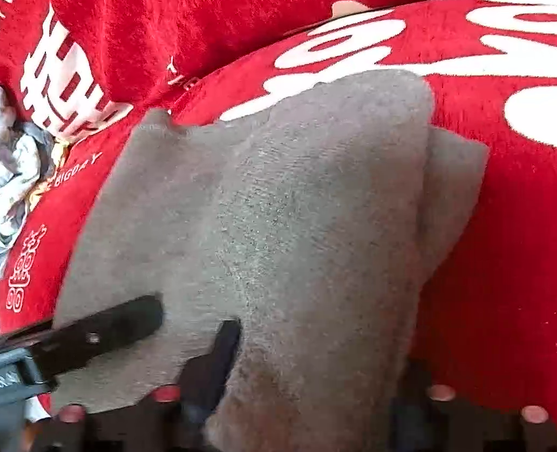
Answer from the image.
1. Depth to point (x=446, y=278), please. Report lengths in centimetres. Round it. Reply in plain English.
The camera's distance to point (x=446, y=278) comes out to 12 cm.
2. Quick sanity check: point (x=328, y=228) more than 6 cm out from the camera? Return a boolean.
True
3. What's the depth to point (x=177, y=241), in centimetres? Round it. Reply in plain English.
The distance between the lens and point (x=177, y=241) is 18 cm.
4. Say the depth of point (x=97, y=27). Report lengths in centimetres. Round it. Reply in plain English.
From the viewpoint of this photo, point (x=97, y=27) is 41 cm away.
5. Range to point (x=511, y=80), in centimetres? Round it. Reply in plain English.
Relative to the camera, point (x=511, y=80) sits at a depth of 15 cm.
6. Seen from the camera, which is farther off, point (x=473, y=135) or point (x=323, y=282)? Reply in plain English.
In this photo, of point (x=473, y=135) and point (x=323, y=282), the more distant one is point (x=473, y=135).
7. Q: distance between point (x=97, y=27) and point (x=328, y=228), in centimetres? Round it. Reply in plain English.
Straight-line distance, point (x=97, y=27) to point (x=328, y=228): 54 cm.
